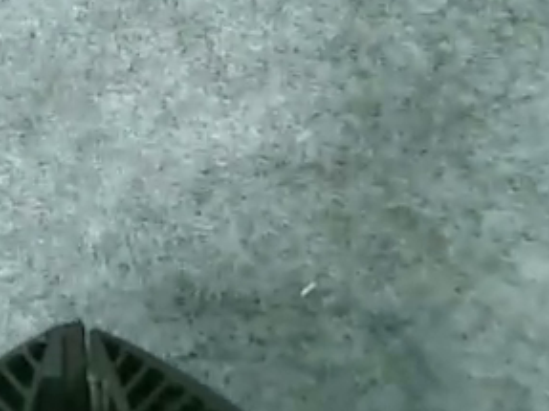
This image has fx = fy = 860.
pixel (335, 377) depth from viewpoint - 16.4 cm
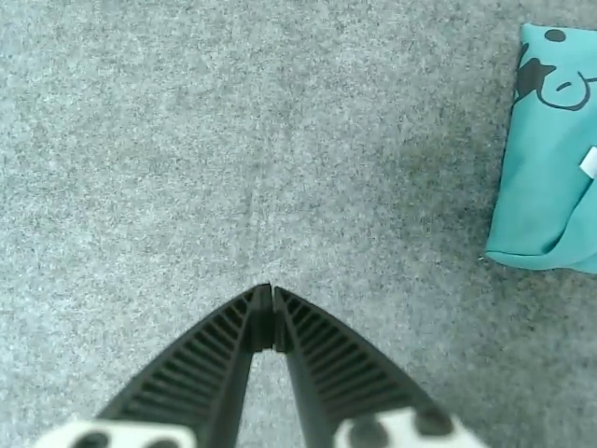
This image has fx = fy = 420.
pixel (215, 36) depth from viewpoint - 28.1 cm
